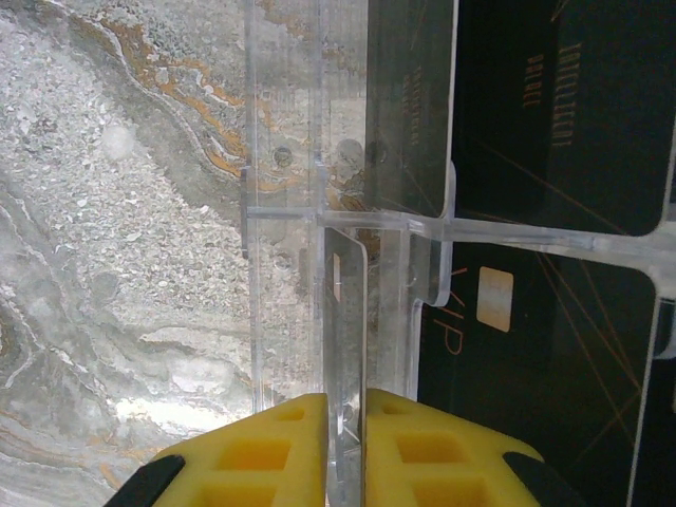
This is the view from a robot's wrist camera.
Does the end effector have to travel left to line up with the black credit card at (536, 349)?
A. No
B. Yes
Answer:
A. No
